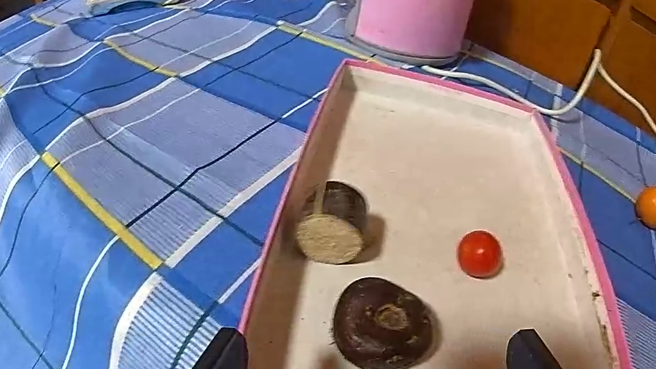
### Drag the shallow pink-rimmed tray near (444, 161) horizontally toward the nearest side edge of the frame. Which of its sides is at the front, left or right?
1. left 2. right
2.

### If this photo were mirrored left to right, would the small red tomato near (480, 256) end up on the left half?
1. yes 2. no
1.

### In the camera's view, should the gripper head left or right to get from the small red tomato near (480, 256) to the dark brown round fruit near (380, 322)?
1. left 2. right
1.

